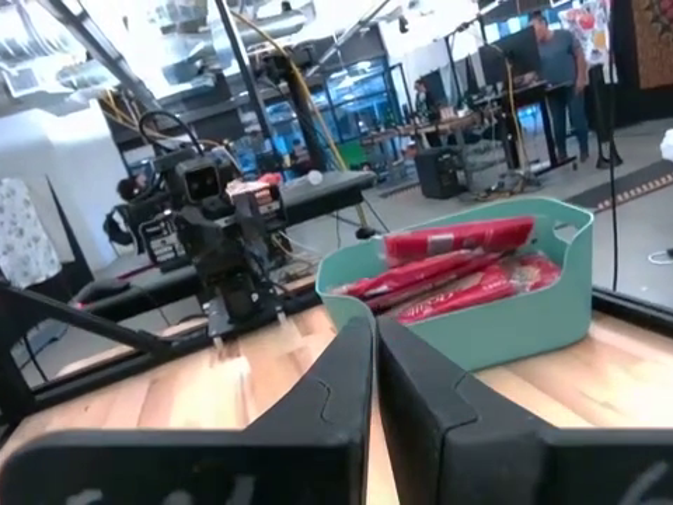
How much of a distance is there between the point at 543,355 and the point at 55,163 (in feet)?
16.172

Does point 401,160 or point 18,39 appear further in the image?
point 401,160

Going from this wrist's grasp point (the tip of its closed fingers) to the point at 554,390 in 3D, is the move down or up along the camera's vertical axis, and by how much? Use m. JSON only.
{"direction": "down", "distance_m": 0.100}

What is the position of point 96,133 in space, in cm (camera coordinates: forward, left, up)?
(443.5, 235.8, 116.2)

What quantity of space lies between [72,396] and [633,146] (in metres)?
4.628

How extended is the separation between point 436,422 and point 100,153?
199.86 inches

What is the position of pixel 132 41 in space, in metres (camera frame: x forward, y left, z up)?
(4.456, 2.011, 2.081)

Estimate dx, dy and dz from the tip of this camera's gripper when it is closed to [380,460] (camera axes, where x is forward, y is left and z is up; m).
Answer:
(0.262, -0.026, -0.151)

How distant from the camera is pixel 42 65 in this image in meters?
4.189

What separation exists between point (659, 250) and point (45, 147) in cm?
491.6

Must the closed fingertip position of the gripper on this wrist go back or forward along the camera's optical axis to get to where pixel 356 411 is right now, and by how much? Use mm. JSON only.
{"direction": "back", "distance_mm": 47}

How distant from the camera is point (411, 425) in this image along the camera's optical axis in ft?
0.242

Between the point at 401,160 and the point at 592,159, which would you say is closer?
the point at 592,159

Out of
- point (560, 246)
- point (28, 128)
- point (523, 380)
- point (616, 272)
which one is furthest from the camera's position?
point (28, 128)

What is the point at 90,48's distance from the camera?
159.11 inches

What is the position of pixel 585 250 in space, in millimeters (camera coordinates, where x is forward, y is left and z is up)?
(406, -222, 2)

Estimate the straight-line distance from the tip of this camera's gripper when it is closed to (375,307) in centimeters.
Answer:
34.7

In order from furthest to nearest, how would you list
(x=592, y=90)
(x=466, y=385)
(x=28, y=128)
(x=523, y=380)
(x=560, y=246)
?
(x=28, y=128)
(x=592, y=90)
(x=560, y=246)
(x=523, y=380)
(x=466, y=385)

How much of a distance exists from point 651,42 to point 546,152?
43.30 inches

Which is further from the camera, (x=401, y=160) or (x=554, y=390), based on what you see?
(x=401, y=160)

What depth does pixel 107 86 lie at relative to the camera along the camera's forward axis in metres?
4.448

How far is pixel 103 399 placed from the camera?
2.146 feet

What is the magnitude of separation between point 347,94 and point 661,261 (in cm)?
345.9

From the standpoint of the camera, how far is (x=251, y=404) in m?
0.516

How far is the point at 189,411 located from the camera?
1.787ft

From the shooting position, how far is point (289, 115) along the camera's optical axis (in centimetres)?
145.3

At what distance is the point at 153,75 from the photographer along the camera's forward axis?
4595mm
